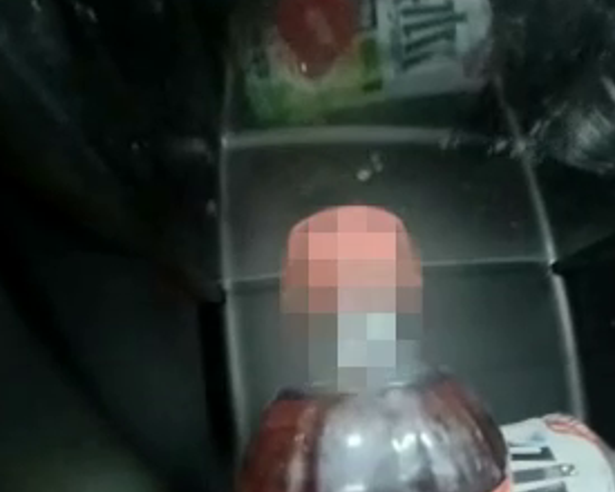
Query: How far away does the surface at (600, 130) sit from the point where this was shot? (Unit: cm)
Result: 19.2 cm.
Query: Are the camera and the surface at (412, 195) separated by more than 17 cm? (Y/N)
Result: Y.
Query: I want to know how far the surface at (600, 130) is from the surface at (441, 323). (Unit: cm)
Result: 19.8 cm.
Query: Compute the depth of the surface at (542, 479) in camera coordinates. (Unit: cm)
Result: 12.0 cm.
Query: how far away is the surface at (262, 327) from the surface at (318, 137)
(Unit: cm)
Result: 18.0 cm.
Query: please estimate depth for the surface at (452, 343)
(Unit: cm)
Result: 25.6 cm.
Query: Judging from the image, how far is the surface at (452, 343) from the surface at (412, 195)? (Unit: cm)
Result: 13.8 cm.
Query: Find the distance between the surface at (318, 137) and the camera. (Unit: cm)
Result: 32.4 cm.
